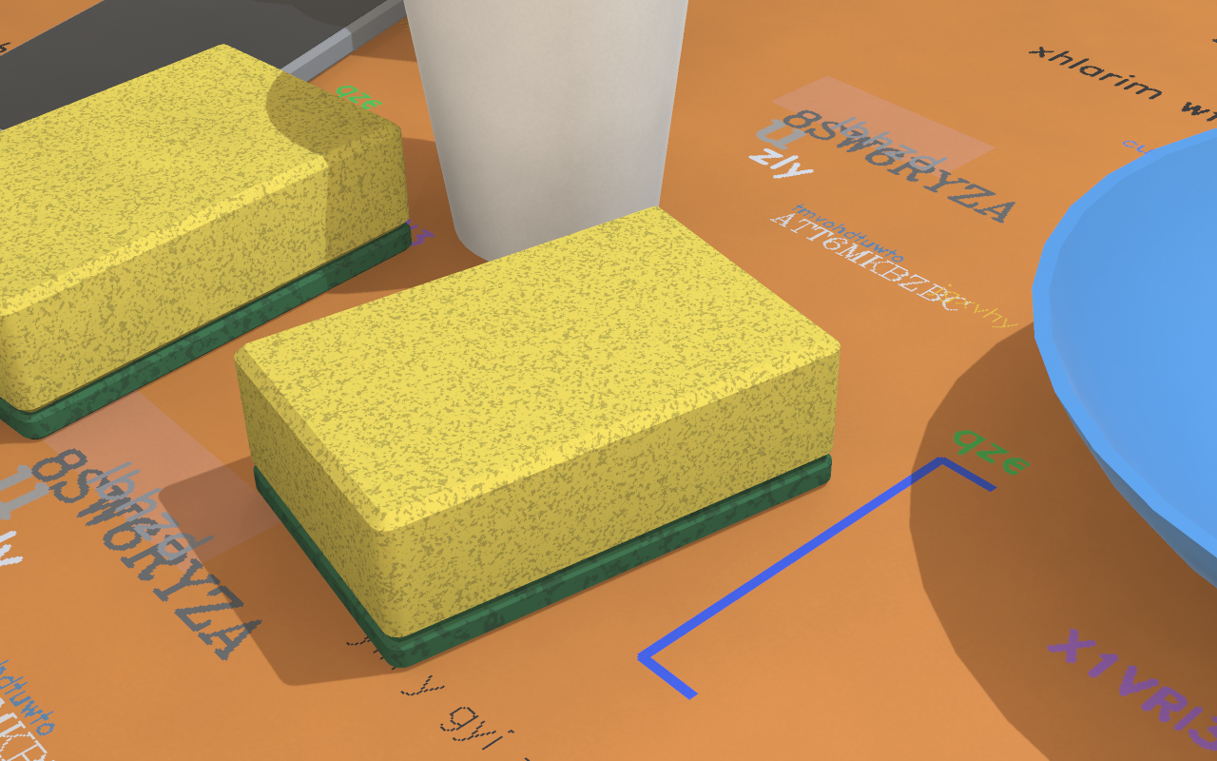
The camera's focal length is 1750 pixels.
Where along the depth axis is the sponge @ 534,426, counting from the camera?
11.6 inches
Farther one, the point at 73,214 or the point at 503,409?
The point at 73,214
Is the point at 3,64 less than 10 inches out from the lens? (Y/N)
N
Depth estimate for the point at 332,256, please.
15.2 inches
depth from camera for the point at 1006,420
13.7 inches
